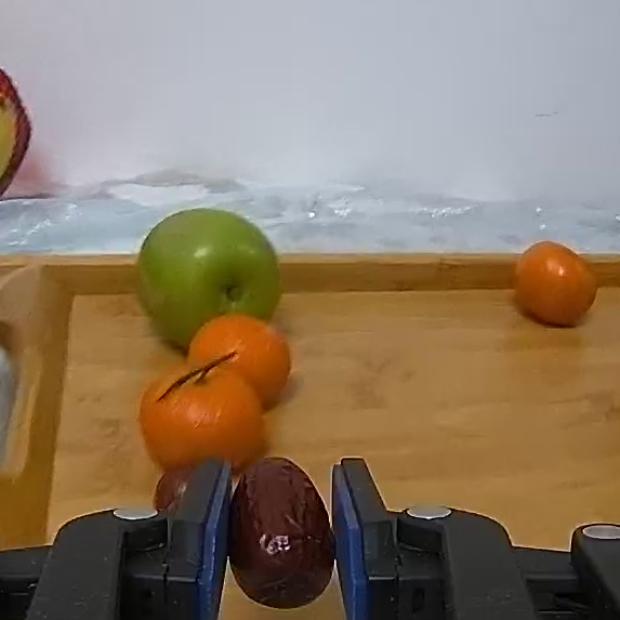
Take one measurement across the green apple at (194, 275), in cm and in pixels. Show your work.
Real size ≈ 5.6 cm
Endpoints: (138, 294), (274, 249)
Size in the image = √((274 - 138)² + (294 - 249)²) = 143 px
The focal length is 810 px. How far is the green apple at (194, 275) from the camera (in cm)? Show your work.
Distance from the camera = focal length · real size / size in the image = 810 · 5.6 / 143 = 31.7 cm
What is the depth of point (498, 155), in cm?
74.9
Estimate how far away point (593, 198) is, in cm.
77.8
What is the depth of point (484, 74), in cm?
71.7
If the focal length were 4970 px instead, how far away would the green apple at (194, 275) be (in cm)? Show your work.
Distance from the camera = focal length · real size / size in the image = 4970 · 5.6 / 143 = 194.6 cm
